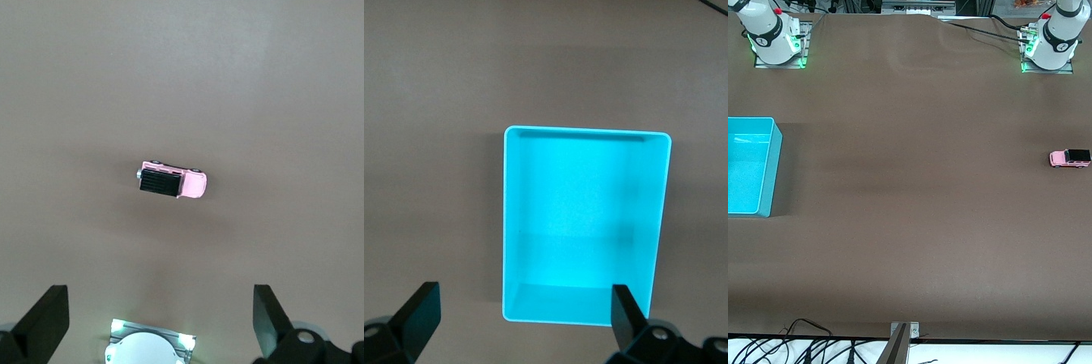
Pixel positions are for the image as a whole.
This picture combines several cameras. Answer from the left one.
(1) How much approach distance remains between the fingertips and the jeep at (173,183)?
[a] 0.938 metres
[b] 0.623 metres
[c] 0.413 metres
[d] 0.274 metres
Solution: [c]
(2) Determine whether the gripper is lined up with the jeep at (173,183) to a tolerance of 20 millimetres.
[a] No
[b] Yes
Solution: [b]
